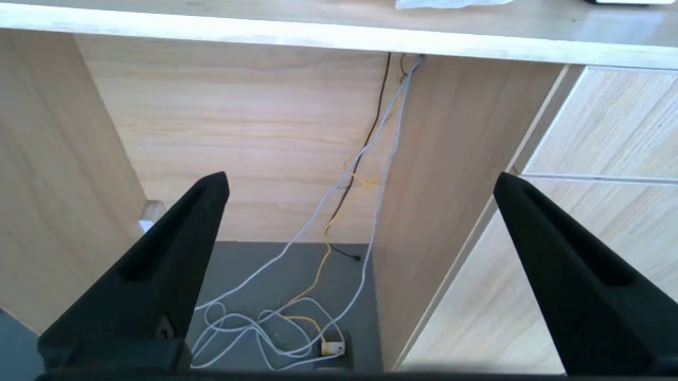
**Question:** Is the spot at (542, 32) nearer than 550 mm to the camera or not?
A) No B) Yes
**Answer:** B) Yes

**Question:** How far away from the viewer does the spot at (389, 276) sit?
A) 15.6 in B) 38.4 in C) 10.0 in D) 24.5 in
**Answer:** B) 38.4 in

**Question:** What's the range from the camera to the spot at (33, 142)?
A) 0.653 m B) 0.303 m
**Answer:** A) 0.653 m

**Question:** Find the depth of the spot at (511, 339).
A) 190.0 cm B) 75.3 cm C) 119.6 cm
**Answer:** B) 75.3 cm

